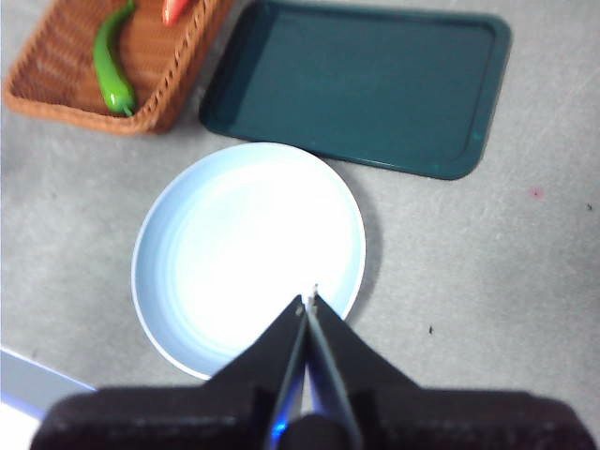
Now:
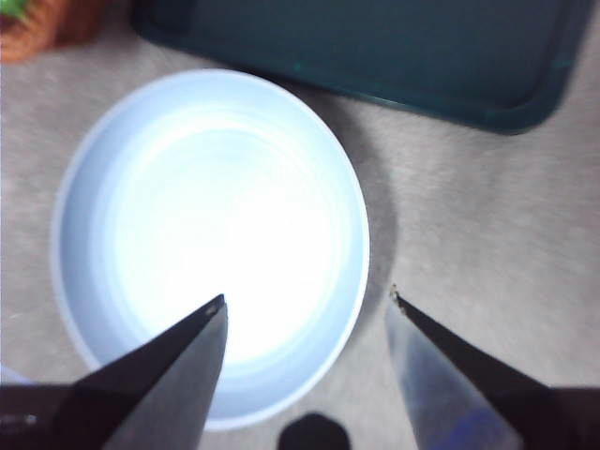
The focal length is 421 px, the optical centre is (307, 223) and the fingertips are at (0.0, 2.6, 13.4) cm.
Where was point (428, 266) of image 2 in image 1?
[404, 264]
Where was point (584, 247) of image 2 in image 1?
[503, 245]
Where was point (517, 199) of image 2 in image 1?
[458, 218]
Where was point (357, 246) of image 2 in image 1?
[357, 248]
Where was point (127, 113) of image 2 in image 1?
[200, 168]
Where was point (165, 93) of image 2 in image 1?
[226, 158]
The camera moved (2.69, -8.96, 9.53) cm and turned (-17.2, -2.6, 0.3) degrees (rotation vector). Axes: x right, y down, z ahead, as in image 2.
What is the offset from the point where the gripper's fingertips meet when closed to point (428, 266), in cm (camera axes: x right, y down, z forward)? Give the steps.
Match in image 1: (404, 264)
Lens distortion: small
Corrected for the turn = (404, 264) rotated by (17.2, 2.6, -0.3) degrees = (426, 135)
Disparity in y = 135 - 266 = -131 px
Pixels from centre = 135 - 223 = -88 px
Depth = (focal length * move down - pixels from centre * move ahead) / disparity = (421 * (-8.96) - (-88) * 9.53) / (-131) = (-3772.16 - (-838.64)) / (-131) = -2933.52 / (-131) = 22.4 cm
Right of the camera = (x - centre x) * depth / focal length = (428 - 307) * 22.4 / 421 = 6.4 cm
Down from the camera = (y - centre y) * depth / focal length = (266 - 223) * 22.4 / 421 = 2.3 cm
From the fingertips = (right, down, depth) - fingertips = (6.4, 2.3, 22.4) - (0.0, 2.6, 13.4) = (6.4, -0.3, 9.0) cm
Between the fingers? no
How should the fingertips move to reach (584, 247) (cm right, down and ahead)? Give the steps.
Match in image 1: (503, 245)
Lens distortion: small
Corrected for the turn = (503, 245) rotated by (17.2, 2.6, -0.3) degrees = (533, 114)
Disparity in y = 114 - 247 = -133 px
Pixels from centre = 114 - 223 = -109 px
Depth = (focal length * move down - pixels from centre * move ahead) / disparity = (421 * (-8.96) - (-109) * 9.53) / (-133) = (-3772.16 - (-1038.77)) / (-133) = -2733.39 / (-133) = 20.6 cm
Right of the camera = (x - centre x) * depth / focal length = (584 - 307) * 20.6 / 421 = 13.6 cm
Down from the camera = (y - centre y) * depth / focal length = (247 - 223) * 20.6 / 421 = 1.2 cm
From the fingertips = (right, down, depth) - fingertips = (13.6, 1.2, 20.6) - (0.0, 2.6, 13.4) = (13.6, -1.4, 7.2) cm
Between the fingers? no
